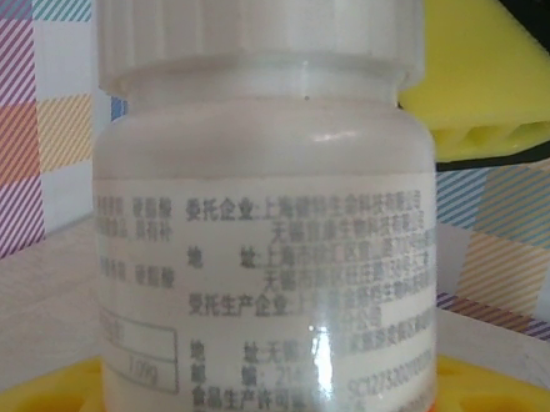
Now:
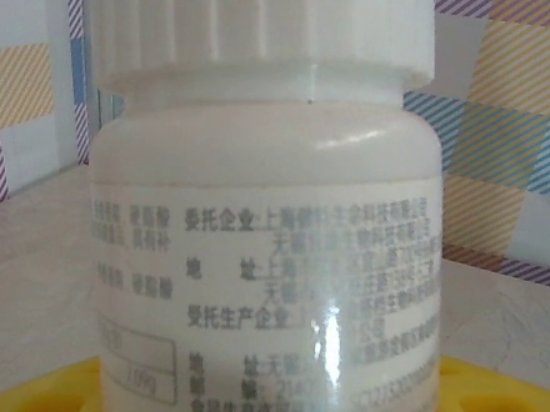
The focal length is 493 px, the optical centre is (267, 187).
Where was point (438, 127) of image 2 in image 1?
[462, 185]
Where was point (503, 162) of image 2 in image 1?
[528, 222]
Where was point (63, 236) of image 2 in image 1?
[93, 278]
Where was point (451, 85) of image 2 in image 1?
hidden
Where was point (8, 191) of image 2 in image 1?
[44, 232]
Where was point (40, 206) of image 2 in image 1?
[73, 248]
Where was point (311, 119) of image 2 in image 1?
moved
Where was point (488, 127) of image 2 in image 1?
[513, 187]
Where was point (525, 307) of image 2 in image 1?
out of view
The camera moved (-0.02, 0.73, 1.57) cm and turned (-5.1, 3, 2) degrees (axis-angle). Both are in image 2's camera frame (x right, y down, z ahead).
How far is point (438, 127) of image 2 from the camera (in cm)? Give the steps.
Match in image 1: (462, 185)
Lens distortion: small
Without the rotation = (462, 185) rotated by (5.1, -3, -2) degrees = (433, 135)
Disparity in y = 135 − 127 = 8 px, too small to triangulate
Depth by eye ≈ 56.6 cm
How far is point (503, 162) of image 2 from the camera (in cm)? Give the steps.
Match in image 1: (528, 222)
Lens distortion: small
Without the rotation = (528, 222) rotated by (5.1, -3, -2) degrees = (496, 169)
Disparity in x = 496 − 503 = -7 px, too small to triangulate
Depth by eye ≈ 55.4 cm
